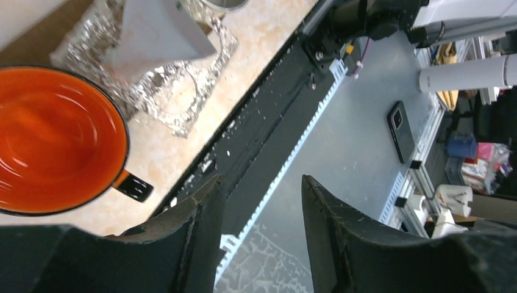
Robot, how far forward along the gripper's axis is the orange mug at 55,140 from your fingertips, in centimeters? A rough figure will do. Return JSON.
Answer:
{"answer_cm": 6}
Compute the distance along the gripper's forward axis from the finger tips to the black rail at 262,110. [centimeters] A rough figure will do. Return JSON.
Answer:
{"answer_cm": 21}
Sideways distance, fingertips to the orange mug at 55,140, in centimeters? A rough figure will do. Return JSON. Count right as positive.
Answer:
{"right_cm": -17}
